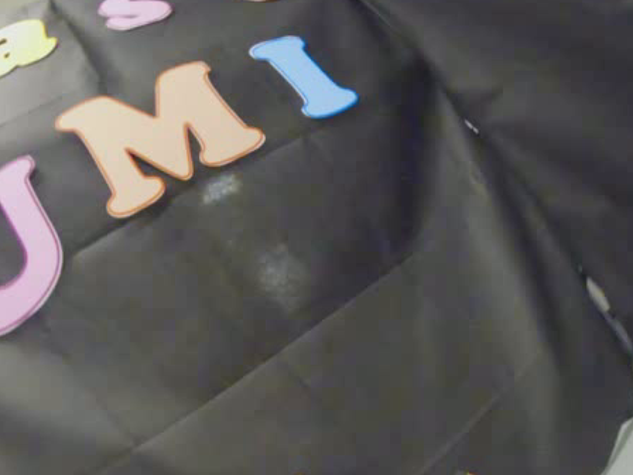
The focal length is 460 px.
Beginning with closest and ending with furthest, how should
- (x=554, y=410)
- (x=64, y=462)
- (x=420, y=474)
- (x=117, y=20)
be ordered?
1. (x=64, y=462)
2. (x=420, y=474)
3. (x=554, y=410)
4. (x=117, y=20)

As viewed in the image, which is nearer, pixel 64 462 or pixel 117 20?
pixel 64 462

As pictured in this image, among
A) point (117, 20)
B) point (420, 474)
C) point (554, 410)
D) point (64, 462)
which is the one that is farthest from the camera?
point (117, 20)

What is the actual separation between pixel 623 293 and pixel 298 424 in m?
0.850

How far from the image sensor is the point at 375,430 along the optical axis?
0.688 metres

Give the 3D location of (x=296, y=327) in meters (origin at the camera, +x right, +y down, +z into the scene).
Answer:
(-0.036, 0.167, 0.748)

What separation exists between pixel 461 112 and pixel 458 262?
483 mm

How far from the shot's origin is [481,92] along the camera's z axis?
1.042 metres

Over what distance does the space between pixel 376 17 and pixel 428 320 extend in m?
1.000

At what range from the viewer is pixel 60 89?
0.796 meters

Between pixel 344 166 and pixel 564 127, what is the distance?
0.511 meters

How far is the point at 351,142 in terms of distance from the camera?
0.955 meters

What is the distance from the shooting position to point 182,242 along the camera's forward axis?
2.480ft

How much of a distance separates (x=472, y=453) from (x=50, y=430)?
0.713m

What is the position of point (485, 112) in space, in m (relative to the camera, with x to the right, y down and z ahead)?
(0.402, -0.370, 1.063)

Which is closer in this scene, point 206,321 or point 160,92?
point 206,321

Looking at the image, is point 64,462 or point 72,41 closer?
point 64,462

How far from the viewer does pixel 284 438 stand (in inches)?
25.43

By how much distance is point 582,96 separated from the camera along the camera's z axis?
854mm

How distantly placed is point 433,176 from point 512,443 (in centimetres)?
66.2

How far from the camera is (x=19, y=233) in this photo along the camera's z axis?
0.677 meters

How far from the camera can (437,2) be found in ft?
3.353

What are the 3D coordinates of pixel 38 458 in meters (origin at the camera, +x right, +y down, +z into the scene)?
(-0.438, 0.347, 0.526)
